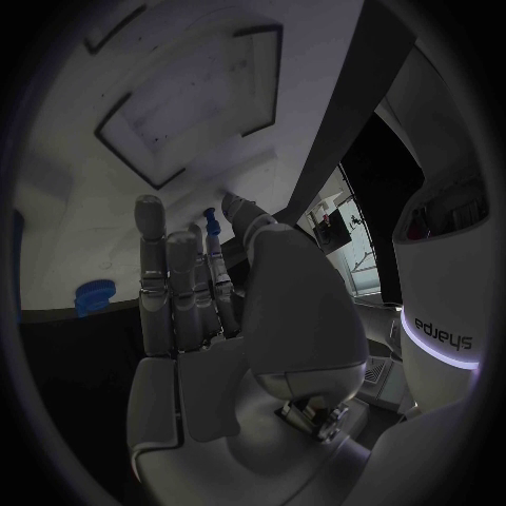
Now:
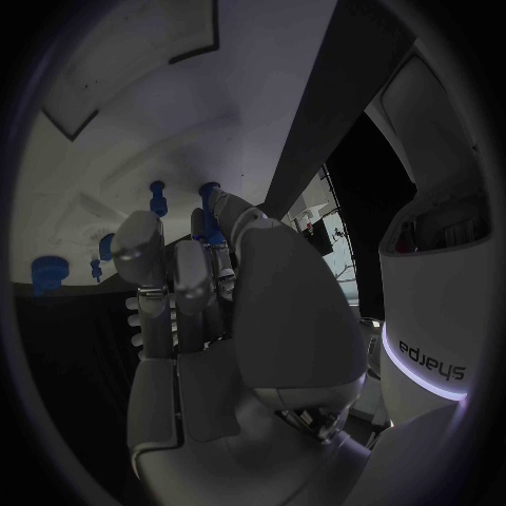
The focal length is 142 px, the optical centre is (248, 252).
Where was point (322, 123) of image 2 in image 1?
[334, 139]
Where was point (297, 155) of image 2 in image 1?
[315, 166]
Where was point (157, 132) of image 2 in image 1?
[214, 172]
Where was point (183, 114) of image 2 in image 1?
[235, 158]
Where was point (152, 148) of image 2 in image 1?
[208, 184]
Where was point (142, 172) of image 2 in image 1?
[199, 203]
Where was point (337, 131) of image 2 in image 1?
[348, 140]
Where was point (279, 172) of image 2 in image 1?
[300, 182]
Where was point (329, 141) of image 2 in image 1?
[341, 149]
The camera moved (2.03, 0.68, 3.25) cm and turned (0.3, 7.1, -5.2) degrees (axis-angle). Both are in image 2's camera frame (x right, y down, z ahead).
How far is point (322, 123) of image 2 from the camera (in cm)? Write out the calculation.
Same point in image 1: (334, 139)
Lens distortion: too large to triangulate
Estimated depth: about 11.1 cm
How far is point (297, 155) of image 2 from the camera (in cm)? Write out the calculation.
Same point in image 1: (315, 166)
Lens distortion: too large to triangulate
Estimated depth: about 15.2 cm
